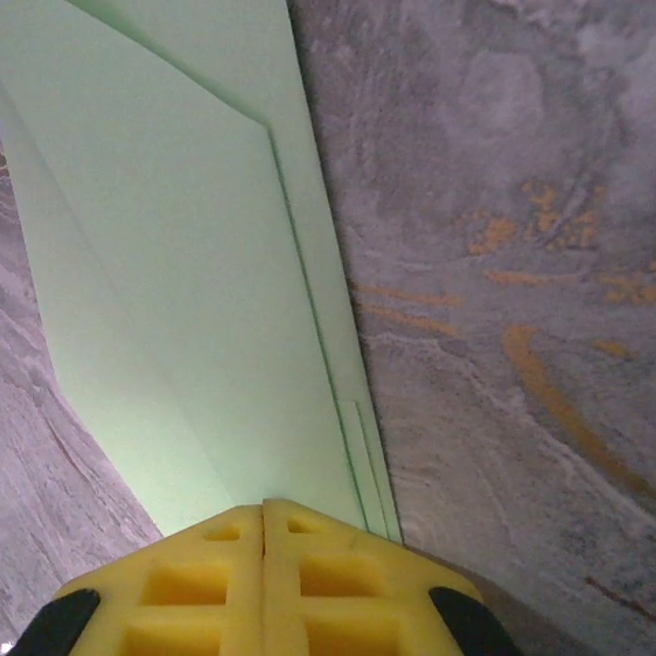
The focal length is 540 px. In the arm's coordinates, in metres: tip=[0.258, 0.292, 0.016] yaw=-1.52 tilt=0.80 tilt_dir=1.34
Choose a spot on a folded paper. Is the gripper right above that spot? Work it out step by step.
Folded paper: at (190, 274)
Going straight down, the gripper lands at: (274, 524)
Gap right in the picture ≈ -0.015 m
Gap up in the picture ≈ 0.044 m
Picture right, in the arm's axes = (cos(yaw), sin(yaw)) = (cos(-1.52), sin(-1.52)) = (0.051, -0.999)
Picture up, in the arm's axes = (-sin(yaw), cos(yaw)) = (0.999, 0.051)
Move = gap right · picture right + gap up · picture up = -0.015 · (0.051, -0.999) + 0.044 · (0.999, 0.051) = (0.043, 0.017) m
Target = tip + move = (0.258, 0.292) + (0.043, 0.017) = (0.301, 0.309) m
Distance to move = √(0.043² + 0.017²) = 0.046 m
Lined up (within 0.02 m)? 0.046 ≥ 0.02, so no
